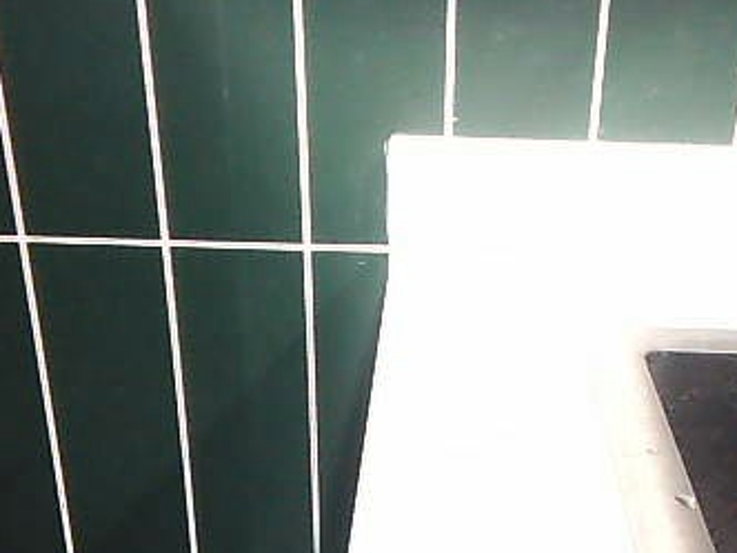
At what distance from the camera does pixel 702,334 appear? approximately 425 mm
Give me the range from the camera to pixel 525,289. approximately 481 mm
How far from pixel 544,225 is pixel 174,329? approximately 217 mm
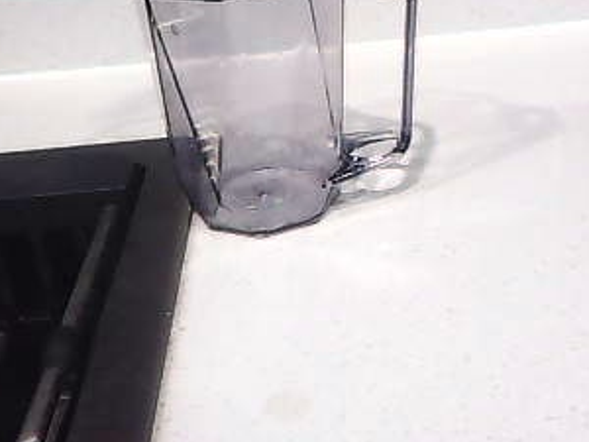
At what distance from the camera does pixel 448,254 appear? approximately 333 mm
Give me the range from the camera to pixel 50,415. approximately 292 mm
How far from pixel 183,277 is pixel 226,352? approximately 49 mm
